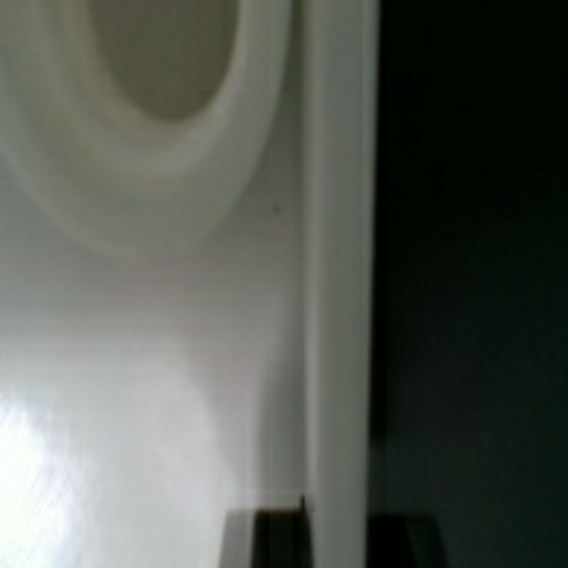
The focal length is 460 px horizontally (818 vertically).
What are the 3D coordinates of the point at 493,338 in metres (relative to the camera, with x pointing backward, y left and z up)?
(-0.115, -0.052, -0.008)

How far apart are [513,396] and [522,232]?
2.5cm

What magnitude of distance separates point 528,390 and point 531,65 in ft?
0.151

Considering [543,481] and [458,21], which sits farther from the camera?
[543,481]

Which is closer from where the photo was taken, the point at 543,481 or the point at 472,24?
the point at 472,24

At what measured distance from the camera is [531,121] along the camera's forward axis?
0.345ft

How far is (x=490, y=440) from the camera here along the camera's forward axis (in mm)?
120

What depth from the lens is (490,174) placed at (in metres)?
0.107

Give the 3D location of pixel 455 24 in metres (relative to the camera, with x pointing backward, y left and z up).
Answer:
(-0.101, -0.038, 0.032)

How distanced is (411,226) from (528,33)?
3.4 cm

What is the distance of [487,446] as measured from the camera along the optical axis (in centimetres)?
12.0

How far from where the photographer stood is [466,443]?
120mm

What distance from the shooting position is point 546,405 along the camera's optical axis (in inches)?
4.67

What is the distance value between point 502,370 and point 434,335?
19 millimetres

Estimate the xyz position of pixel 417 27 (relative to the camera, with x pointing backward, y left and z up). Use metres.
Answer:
(-0.101, -0.029, 0.031)

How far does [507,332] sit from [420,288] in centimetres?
2.4

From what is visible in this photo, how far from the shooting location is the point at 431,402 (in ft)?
0.385

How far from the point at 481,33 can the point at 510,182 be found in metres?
0.021

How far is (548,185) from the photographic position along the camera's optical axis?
0.108 meters

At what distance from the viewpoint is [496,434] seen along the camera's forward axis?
4.71 inches
